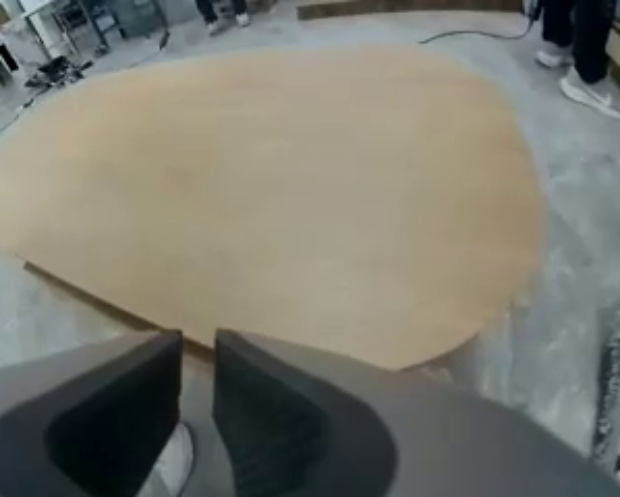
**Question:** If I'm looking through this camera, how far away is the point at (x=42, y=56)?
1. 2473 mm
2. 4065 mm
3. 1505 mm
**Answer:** 1. 2473 mm

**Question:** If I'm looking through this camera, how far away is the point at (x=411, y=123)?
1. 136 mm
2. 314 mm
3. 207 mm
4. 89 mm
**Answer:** 2. 314 mm

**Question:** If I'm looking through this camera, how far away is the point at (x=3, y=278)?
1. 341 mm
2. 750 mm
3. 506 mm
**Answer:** 2. 750 mm

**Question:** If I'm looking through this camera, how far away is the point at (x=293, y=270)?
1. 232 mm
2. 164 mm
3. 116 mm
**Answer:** 1. 232 mm

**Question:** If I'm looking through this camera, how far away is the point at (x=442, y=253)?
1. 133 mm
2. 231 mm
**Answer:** 2. 231 mm

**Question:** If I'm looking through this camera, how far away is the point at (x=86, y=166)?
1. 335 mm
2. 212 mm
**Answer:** 1. 335 mm

